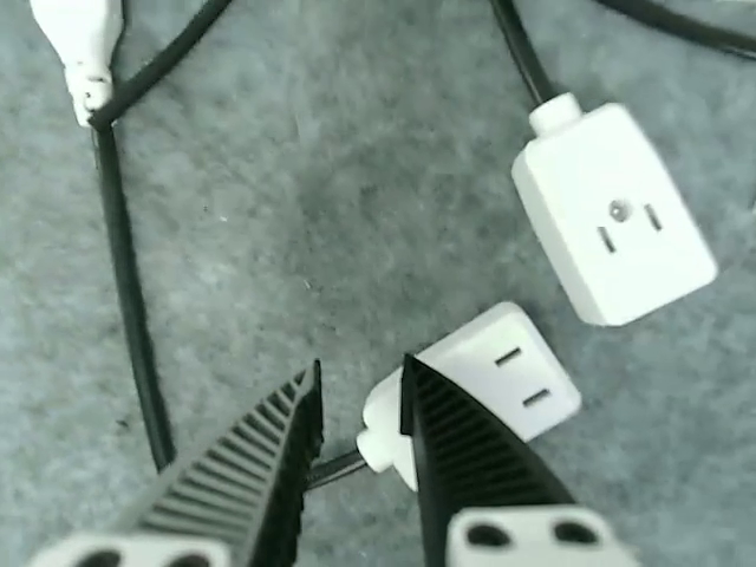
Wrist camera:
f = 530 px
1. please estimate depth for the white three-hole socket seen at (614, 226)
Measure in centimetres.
12.7 centimetres from the camera.
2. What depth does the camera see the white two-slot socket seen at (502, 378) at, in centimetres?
I'd estimate 12.9 centimetres.
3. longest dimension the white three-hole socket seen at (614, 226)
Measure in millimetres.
56 millimetres, roughly.
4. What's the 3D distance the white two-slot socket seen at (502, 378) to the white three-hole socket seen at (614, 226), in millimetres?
Around 45 millimetres, point to point.
